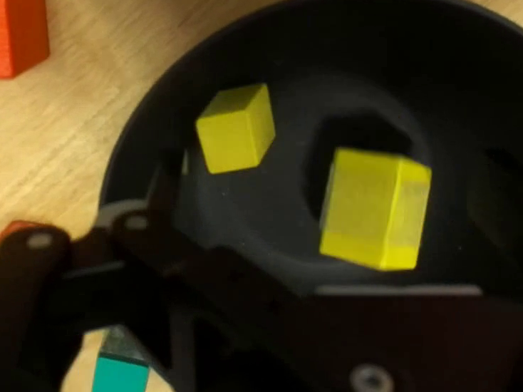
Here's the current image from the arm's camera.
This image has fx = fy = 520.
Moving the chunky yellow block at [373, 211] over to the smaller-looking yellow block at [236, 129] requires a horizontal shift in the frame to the left.
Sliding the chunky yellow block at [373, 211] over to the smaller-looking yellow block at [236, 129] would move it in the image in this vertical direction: up.
